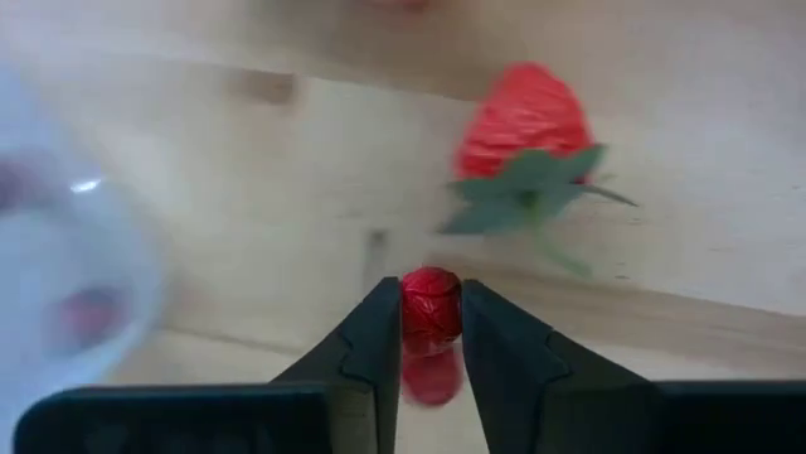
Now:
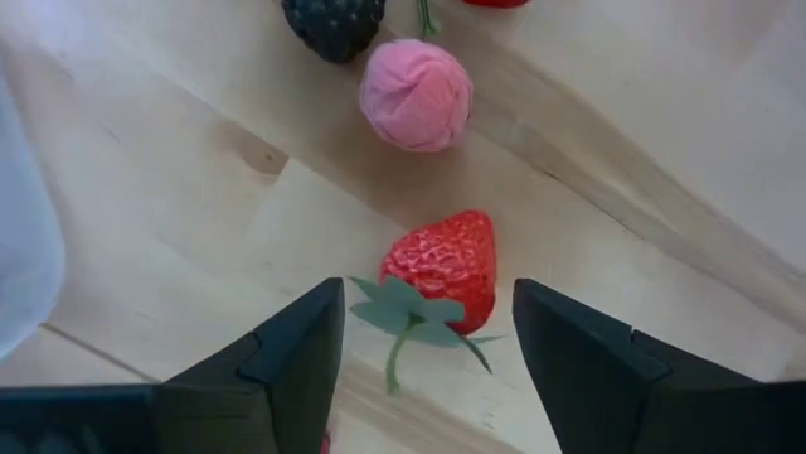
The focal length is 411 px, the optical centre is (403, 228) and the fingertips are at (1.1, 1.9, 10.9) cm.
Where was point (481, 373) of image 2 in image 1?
[588, 223]
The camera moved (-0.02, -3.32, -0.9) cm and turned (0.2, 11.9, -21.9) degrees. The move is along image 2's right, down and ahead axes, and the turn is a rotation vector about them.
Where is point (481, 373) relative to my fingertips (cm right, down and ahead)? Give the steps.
Match in image 1: (588, 223)
Lens distortion: small
Corrected for the turn = (588, 223) rotated by (-0.2, -11.9, 21.9) degrees = (484, 274)
Parallax in y = 274 - 373 = -99 px
Pixels from centre = 274 - 228 = 46 px
Depth = (focal length · move down - pixels from centre · move ahead) / parallax = (411 · (-3.32) - 46 · (-0.9)) / (-99) = (-1364.52 - (-41.4)) / (-99) = -1323.12 / (-99) = 13.4 cm
Right of the camera = (x - centre x) · depth / focal length = (481 - 403) · 13.4 / 411 = 2.5 cm
Down from the camera = (y - centre y) · depth / focal length = (373 - 228) · 13.4 / 411 = 4.7 cm
From the fingertips = (right, down, depth) - fingertips = (2.5, 4.7, 13.4) - (1.1, 1.9, 10.9) = (1.4, 2.8, 2.5) cm
Between the fingers? no
